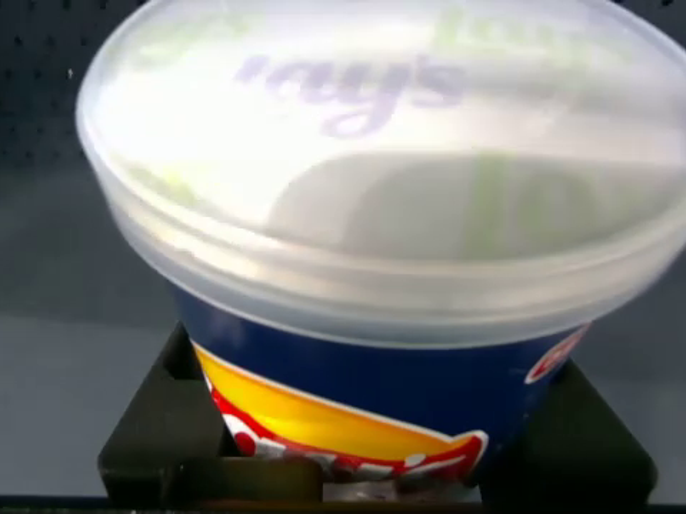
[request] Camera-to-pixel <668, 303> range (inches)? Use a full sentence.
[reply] From the viewpoint of this photo, pixel <668, 303> is 12.3 inches away.
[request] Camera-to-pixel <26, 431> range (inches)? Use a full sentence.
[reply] From the viewpoint of this photo, pixel <26, 431> is 10.0 inches away.
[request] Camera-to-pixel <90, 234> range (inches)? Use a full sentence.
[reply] From the viewpoint of this photo, pixel <90, 234> is 14.1 inches away.
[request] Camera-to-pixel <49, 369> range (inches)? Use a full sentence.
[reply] From the viewpoint of this photo, pixel <49, 369> is 11.0 inches away.
